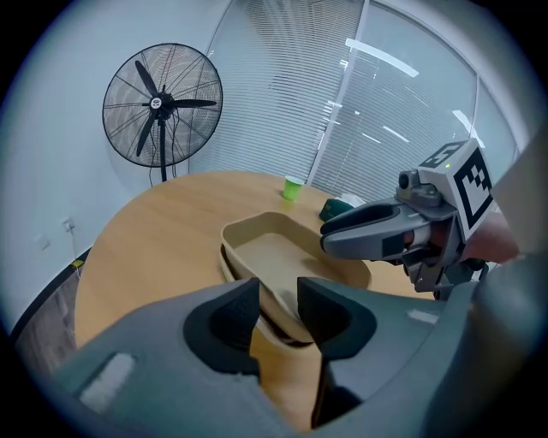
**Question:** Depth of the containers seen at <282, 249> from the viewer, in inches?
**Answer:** approximately 6.5 in

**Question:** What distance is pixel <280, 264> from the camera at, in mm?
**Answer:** approximately 150 mm

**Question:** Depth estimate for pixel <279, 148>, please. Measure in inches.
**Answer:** approximately 31.0 in

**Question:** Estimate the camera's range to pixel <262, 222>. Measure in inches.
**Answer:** approximately 6.6 in

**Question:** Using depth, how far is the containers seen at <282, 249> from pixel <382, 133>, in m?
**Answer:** approximately 0.916 m

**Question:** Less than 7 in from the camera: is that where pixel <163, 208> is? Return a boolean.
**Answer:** false

